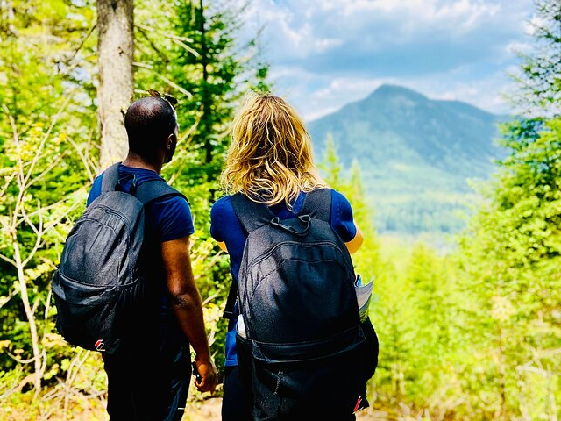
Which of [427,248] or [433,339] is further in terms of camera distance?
[427,248]

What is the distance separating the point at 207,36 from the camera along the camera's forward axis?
1046 cm

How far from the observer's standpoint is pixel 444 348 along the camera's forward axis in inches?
816

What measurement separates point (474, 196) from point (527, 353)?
5.67 m

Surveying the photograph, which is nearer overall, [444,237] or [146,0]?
[146,0]

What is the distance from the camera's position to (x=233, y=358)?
2.01 metres

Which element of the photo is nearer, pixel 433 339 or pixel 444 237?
pixel 444 237

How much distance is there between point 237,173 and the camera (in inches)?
80.8

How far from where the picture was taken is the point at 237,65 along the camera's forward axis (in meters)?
10.5

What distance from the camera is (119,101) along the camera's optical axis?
14.9 feet

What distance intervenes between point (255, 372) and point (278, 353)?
0.50ft

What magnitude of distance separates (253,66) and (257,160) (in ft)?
31.2

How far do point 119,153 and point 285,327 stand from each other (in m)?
3.46

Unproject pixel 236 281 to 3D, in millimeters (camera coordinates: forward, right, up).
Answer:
(2036, -201, -325)

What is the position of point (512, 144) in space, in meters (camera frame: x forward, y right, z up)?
(12.98, 6.77, 1.93)

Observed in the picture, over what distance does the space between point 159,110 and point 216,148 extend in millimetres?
7757

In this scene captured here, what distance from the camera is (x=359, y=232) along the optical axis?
7.01 ft

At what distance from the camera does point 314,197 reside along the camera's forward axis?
193 centimetres

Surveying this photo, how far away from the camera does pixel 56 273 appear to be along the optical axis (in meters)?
2.05

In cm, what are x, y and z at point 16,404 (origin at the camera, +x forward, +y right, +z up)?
(468, -275, -202)

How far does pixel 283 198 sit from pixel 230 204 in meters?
0.24

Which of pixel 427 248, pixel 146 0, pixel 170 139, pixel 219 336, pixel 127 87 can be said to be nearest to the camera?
pixel 170 139

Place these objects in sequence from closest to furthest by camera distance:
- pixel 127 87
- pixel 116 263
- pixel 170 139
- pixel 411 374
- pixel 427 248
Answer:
pixel 116 263 < pixel 170 139 < pixel 127 87 < pixel 411 374 < pixel 427 248
